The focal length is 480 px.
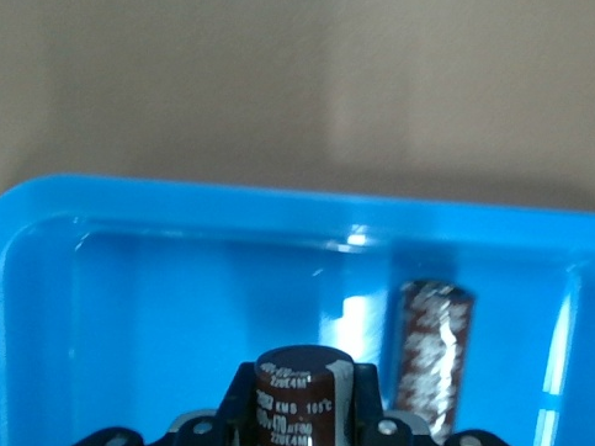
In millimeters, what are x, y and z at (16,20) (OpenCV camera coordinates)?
(-105, -76, 188)

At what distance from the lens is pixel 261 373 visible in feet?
0.452

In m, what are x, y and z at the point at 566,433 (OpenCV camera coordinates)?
(0.123, 0.096, 0.207)

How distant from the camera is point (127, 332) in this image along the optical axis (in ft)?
0.669

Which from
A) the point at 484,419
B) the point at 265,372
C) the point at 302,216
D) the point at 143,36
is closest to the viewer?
the point at 265,372

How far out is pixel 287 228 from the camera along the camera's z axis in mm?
167

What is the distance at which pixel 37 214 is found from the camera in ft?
0.546

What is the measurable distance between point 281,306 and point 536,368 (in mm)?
119

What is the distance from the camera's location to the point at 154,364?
20.6 cm

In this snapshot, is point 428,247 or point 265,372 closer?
point 265,372

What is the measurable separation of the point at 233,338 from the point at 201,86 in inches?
4.08

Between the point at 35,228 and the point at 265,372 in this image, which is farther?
the point at 35,228

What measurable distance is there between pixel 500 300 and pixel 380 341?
0.056 metres

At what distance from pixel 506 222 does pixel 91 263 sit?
163mm

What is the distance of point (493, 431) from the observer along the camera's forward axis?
21.2 centimetres

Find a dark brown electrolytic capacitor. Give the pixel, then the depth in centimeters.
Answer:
(298, 425), 13.3 centimeters

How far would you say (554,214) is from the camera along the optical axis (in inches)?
6.56

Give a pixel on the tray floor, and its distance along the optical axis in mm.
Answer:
(160, 319), 203 mm

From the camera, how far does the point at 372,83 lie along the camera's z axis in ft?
0.626
